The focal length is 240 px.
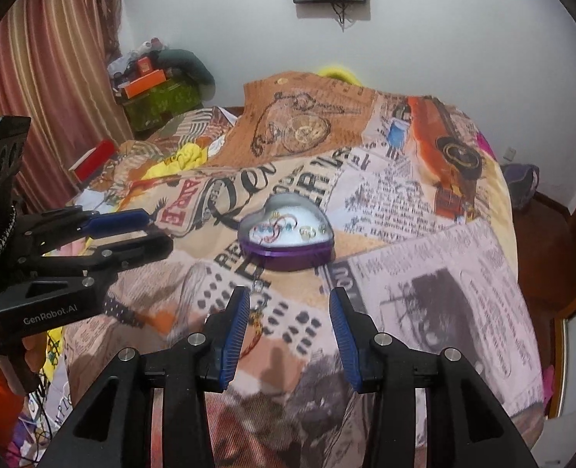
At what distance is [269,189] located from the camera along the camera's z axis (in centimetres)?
33.8

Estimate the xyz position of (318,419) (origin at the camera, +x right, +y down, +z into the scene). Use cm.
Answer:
(2.0, 12.4, 12.3)

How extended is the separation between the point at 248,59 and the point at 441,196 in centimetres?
150.9

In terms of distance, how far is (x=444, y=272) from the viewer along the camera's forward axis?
0.724ft

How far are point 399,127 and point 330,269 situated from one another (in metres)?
0.522

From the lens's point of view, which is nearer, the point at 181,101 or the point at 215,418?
the point at 215,418

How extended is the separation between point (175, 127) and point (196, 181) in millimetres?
890

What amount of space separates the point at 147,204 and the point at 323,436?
411 millimetres

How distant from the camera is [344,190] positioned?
328 mm

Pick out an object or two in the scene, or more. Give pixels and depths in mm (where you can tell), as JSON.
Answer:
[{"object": "chain", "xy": [258, 289]}, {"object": "bedspread", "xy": [429, 289], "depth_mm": 211}]

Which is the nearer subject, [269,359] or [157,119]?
[269,359]

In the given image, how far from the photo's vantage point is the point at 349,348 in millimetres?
77

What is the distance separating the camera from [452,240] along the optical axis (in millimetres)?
253

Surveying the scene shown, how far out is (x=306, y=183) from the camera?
0.334 meters

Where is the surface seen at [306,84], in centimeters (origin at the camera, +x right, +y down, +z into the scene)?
(5.7, -45.1, 62.2)

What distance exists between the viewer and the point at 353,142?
1.535ft

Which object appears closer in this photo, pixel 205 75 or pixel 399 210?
pixel 399 210

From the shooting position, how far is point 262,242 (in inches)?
9.59
